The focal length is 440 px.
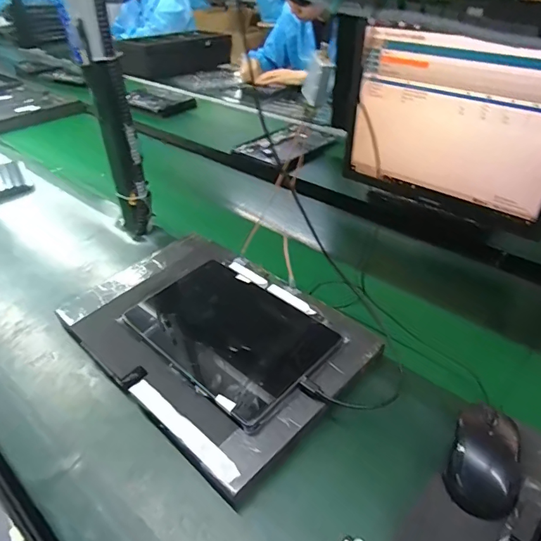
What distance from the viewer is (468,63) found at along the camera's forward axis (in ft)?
2.127

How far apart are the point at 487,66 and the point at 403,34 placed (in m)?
0.135

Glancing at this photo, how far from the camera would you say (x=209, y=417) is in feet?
1.570

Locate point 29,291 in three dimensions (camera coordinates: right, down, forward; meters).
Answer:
(-0.390, 0.033, 0.707)

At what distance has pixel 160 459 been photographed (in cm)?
47.6

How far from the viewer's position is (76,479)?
465mm

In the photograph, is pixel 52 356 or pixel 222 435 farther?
pixel 52 356

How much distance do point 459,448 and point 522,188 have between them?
434 millimetres

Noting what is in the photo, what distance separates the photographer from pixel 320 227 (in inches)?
41.23

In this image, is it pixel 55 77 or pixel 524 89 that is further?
pixel 55 77

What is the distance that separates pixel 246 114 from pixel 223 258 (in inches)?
35.92

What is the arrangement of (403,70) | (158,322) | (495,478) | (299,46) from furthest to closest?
(299,46) → (403,70) → (158,322) → (495,478)

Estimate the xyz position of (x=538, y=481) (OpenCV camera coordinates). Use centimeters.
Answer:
(24.9, 19.7, 40.7)

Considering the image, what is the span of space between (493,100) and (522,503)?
1.739ft

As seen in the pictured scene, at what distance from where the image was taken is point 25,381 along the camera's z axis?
56.3 centimetres

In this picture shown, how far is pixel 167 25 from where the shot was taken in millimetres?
2079

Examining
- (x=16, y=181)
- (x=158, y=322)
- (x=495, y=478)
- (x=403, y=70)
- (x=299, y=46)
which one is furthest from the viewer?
(x=299, y=46)

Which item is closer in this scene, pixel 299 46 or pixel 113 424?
pixel 113 424

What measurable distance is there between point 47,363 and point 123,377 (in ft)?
0.428

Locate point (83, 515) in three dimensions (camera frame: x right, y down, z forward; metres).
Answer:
(-0.183, 0.241, 0.430)

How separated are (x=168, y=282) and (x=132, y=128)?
0.258 metres

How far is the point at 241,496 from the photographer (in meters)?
0.423

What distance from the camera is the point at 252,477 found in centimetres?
43.0
